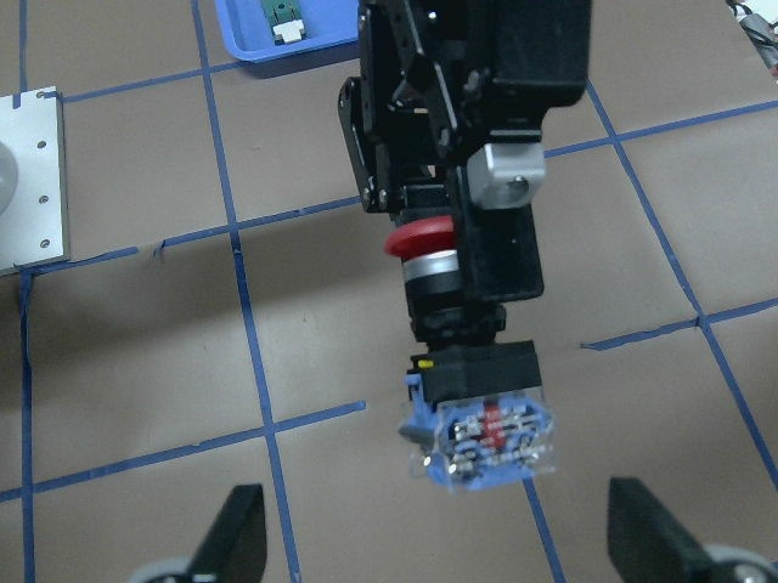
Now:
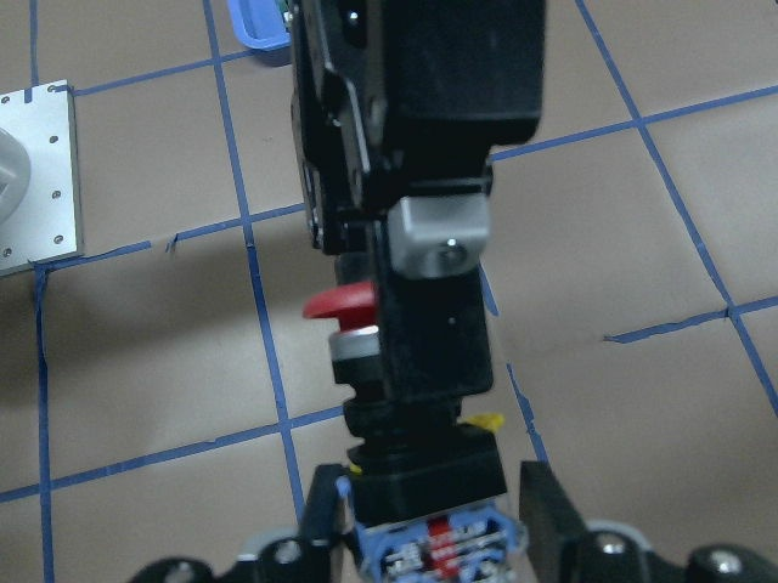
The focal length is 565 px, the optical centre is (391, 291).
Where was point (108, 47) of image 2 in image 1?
[98, 56]
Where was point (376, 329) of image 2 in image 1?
moved
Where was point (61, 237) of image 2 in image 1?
[47, 241]
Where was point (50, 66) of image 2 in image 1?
[38, 73]
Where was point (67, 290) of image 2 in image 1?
[52, 295]
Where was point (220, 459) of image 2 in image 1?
[204, 463]
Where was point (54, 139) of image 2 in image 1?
[42, 144]
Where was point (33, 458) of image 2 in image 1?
[15, 461]
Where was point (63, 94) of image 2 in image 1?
[52, 100]
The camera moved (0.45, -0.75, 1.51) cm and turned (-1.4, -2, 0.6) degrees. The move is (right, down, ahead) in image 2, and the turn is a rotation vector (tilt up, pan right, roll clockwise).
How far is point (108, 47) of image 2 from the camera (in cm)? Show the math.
Match in image 1: (98, 56)
Lens distortion: small
With the camera's turn undone = (98, 56) rotated by (1.4, 2, -0.6) degrees = (117, 47)
Shift in x = 117 - 108 = 9 px, too small to triangulate
Estimated depth ≈ 75.2 cm
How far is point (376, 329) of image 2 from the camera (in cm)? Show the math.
Match in image 1: it moved, so can't triangulate
Estimated depth ≈ 13.6 cm
